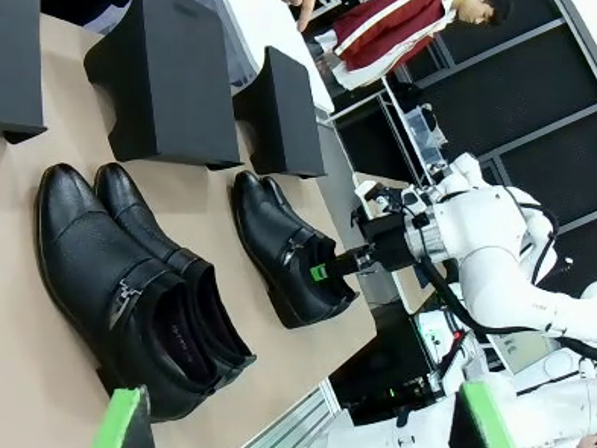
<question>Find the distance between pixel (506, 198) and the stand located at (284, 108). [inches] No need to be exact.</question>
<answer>17 in</answer>
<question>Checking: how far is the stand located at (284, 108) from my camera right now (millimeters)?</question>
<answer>1017 mm</answer>
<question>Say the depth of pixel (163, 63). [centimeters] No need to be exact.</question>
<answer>66 cm</answer>
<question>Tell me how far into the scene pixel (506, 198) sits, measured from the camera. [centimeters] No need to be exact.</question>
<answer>80 cm</answer>
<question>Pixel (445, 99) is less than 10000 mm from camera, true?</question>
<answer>yes</answer>
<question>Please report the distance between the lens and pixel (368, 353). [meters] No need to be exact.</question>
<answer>2.13 m</answer>
